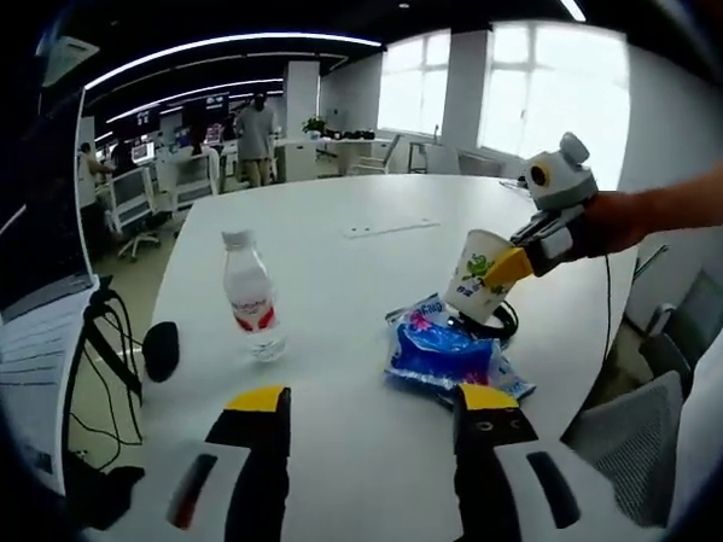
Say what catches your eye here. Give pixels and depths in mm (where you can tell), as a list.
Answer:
- blue snack packet (443, 354): 280 mm
- flat white strip (389, 227): 664 mm
- black coiled cable (506, 322)
- clear water bottle (252, 297)
- white table (340, 266): 499 mm

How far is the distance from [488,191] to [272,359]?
1284 millimetres

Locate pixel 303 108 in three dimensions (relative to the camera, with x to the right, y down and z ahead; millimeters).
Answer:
(-1379, -3775, 4933)

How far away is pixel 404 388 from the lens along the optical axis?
0.921 ft

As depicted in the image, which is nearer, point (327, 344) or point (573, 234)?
point (573, 234)

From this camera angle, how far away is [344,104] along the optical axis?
5.194m

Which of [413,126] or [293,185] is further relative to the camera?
[413,126]

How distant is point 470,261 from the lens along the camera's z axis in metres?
0.233

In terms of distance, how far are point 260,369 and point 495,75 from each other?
11.441 ft

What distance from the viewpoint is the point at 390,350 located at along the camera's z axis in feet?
0.942

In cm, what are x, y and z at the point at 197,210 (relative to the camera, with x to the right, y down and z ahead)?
(-59.9, -22.1, 77.0)

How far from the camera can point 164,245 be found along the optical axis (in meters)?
2.131

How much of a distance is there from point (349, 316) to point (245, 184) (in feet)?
9.763

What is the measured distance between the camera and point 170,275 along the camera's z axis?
443mm

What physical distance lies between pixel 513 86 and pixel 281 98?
16.581 ft

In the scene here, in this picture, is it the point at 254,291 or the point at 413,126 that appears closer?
the point at 254,291

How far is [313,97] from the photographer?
15.990 feet

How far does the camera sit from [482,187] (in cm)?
121.9
